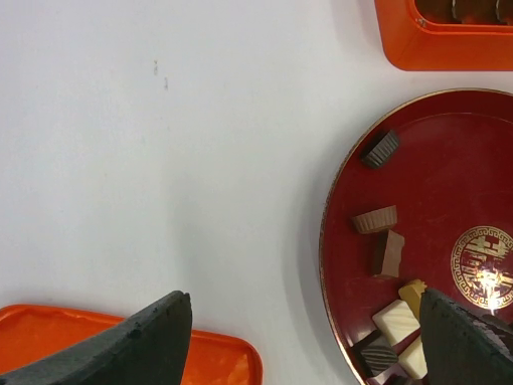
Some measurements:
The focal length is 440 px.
If the goal is to get the round tan emblem farther from the photo's vertical midline, should I tap its left or right side?
1. left
2. right
Answer: 1.
To grab the round tan emblem, should the gripper head left or right in the camera's view?
1. left
2. right
Answer: 2.
If the photo were mistakenly rotated 180 degrees and then flipped top-to-bottom, which side of centre would the red plate at x=496, y=175 be on, left or right?
1. left
2. right
Answer: 1.
